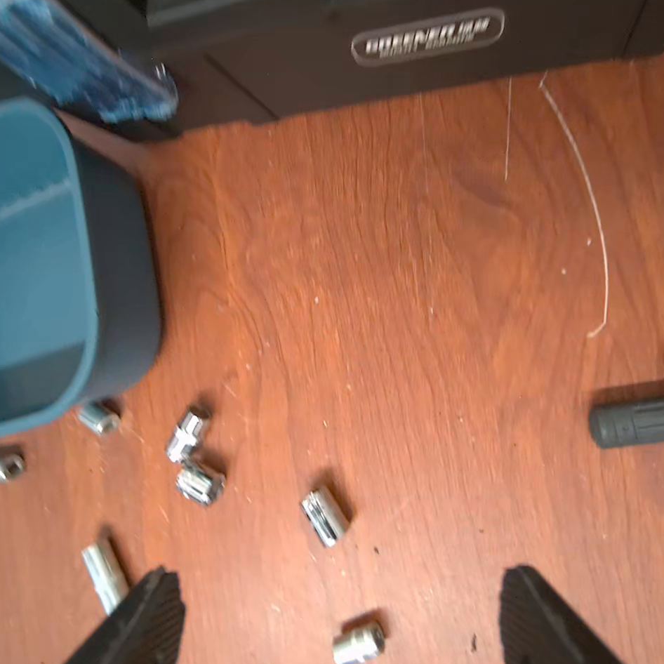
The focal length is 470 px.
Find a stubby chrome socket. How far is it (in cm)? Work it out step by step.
Location: (189, 431)
Endpoints: (174, 462), (200, 411)
Apparent size = √((200 − 174)² + (462 − 411)²) = 57 px
Real size ≈ 3.2 cm
Distance = focal length × real size / apparent size = 470 × 3.2 / 57 = 26.4 cm
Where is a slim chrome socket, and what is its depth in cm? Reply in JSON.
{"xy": [100, 559], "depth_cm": 28.9}
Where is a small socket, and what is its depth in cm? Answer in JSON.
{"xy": [198, 481], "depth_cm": 26.2}
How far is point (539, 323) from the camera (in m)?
0.222
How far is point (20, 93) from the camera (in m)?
0.226
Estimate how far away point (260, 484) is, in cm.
26.9
